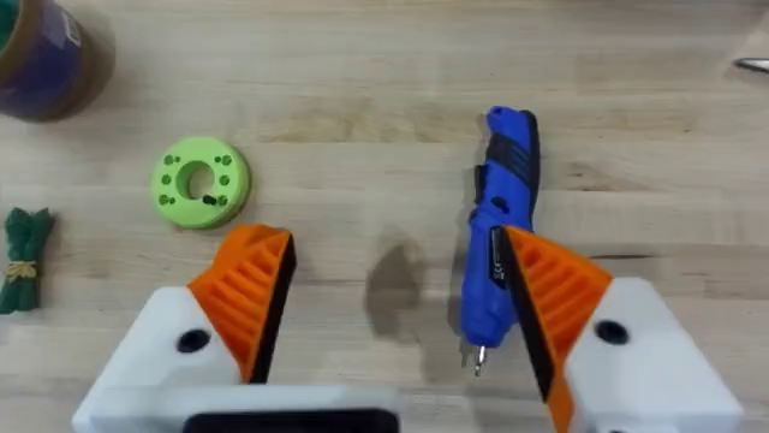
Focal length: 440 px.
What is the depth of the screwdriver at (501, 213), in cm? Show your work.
Physical size ≈ 21.7 cm
Opposite edges: (485, 360), (514, 110)
Size in the image = √((514 − 485)² + (360 − 110)²) = 252 px
Depth = focal length × physical size ÷ size in the image = 440 × 21.7 ÷ 252 = 37.9 cm
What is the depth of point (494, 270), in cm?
34.8
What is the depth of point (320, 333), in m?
0.397
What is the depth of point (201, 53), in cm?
45.3
